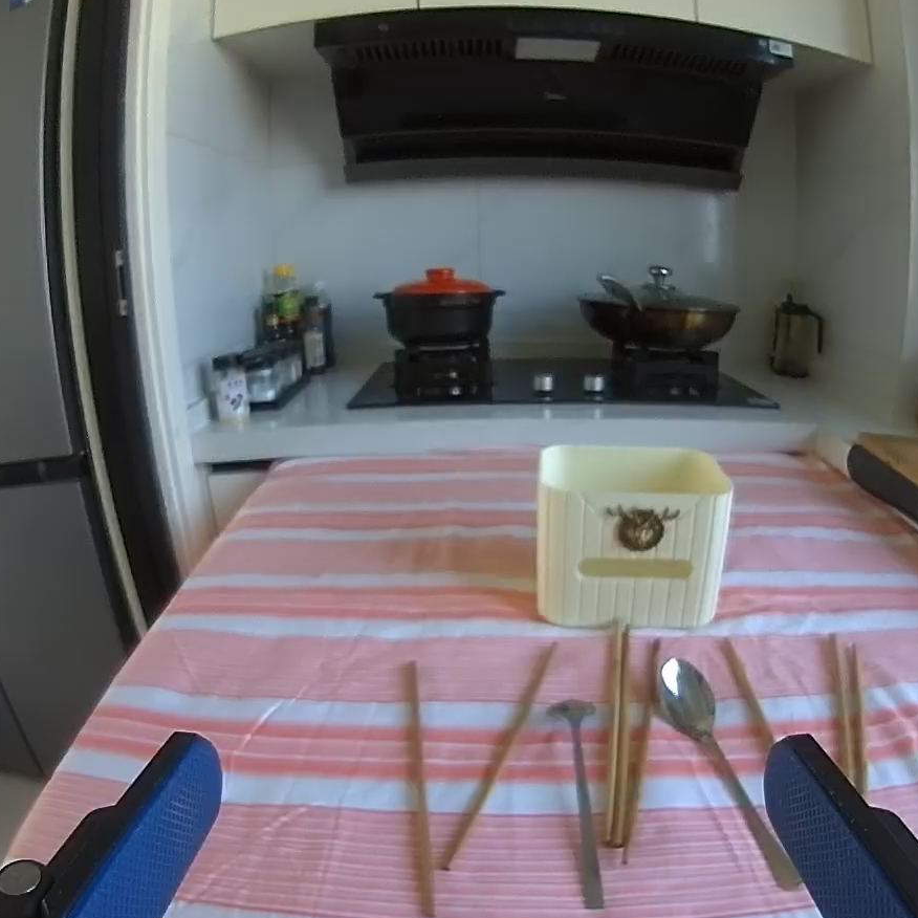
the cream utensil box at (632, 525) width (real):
15.7 centimetres
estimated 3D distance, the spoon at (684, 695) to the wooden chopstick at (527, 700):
11.5 centimetres
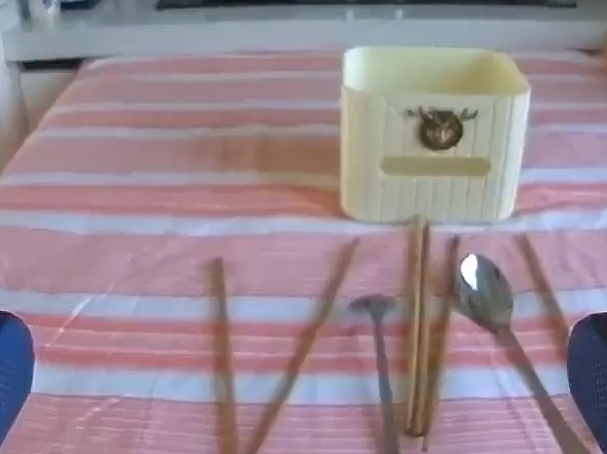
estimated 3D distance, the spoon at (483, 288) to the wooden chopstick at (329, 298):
11.6 centimetres
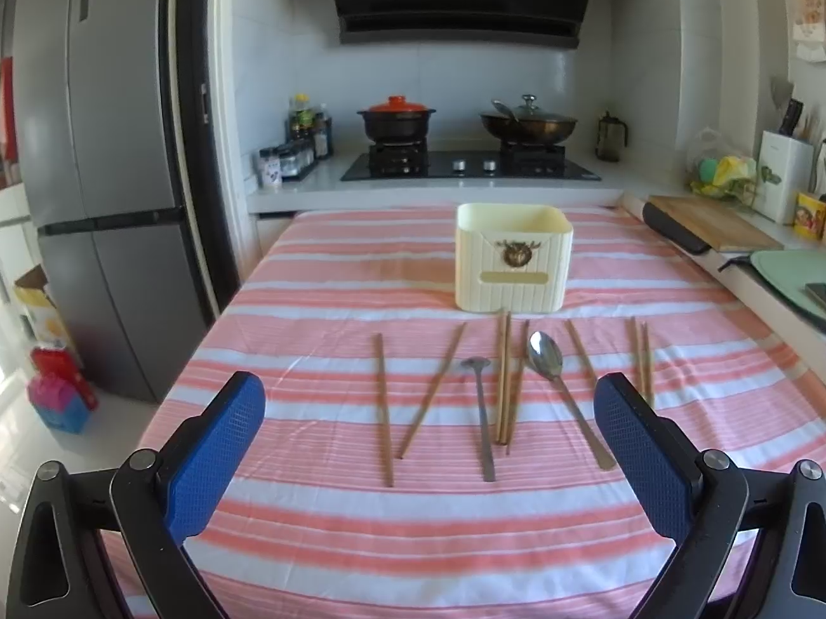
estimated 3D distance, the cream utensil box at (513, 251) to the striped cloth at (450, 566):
38.4 centimetres
